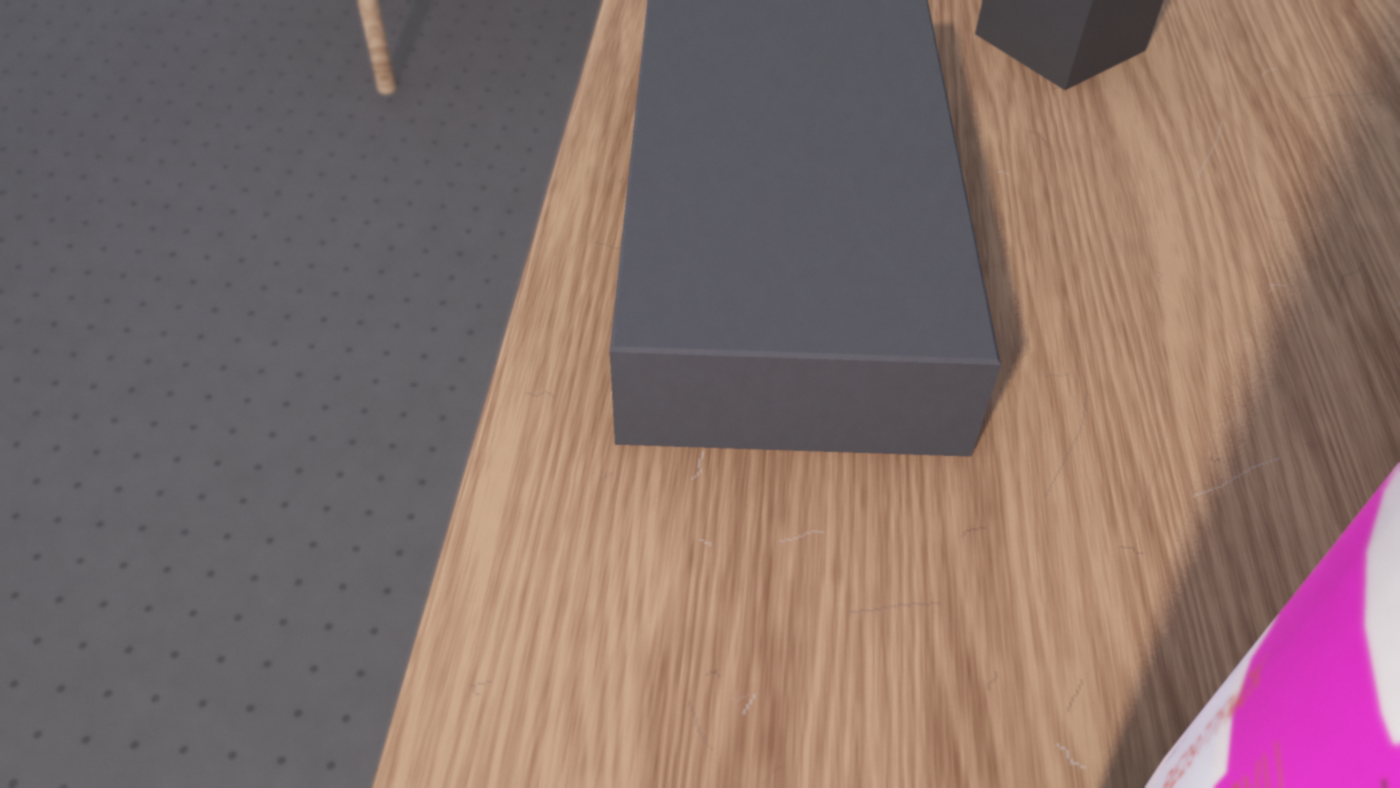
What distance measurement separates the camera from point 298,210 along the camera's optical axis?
1.61m

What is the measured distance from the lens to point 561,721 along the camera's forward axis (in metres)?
0.20

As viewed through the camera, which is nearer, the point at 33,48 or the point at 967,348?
the point at 967,348

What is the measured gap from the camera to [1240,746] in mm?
114

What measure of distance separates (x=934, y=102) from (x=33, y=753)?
1141mm

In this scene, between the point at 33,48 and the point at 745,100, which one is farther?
the point at 33,48

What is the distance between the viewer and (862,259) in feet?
0.78

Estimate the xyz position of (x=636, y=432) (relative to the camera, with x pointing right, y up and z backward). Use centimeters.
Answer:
(-1.3, -0.8, -24.0)

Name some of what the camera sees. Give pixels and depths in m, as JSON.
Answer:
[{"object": "box", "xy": [798, 237], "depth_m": 0.243}]

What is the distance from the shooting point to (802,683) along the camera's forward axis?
0.684 feet

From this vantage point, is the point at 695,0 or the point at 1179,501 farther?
the point at 695,0

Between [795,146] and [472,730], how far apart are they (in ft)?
0.48

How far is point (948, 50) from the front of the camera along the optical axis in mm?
347

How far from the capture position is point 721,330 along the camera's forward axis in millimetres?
224

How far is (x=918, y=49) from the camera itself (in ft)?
0.96

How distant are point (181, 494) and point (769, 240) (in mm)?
1212

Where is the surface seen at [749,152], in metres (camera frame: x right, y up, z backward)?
(0.011, 0.056, -0.262)

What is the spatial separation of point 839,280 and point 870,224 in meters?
0.02
